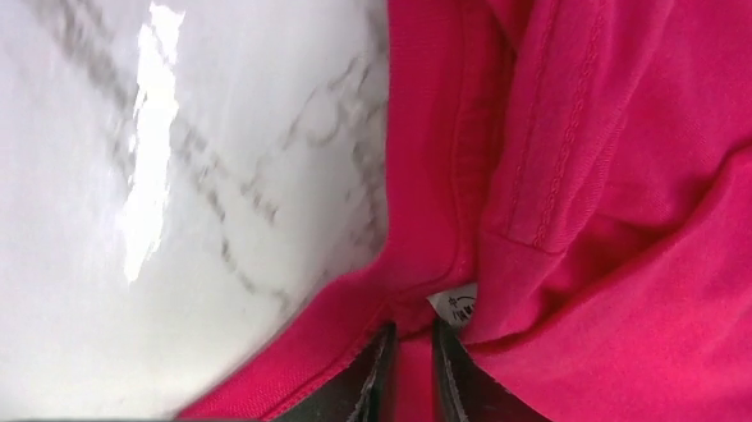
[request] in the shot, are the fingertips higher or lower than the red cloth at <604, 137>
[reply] lower
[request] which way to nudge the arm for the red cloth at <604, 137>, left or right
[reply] right
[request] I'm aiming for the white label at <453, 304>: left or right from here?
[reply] right
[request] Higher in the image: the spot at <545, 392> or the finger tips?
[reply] the finger tips
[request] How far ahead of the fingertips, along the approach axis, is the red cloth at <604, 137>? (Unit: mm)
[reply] 19
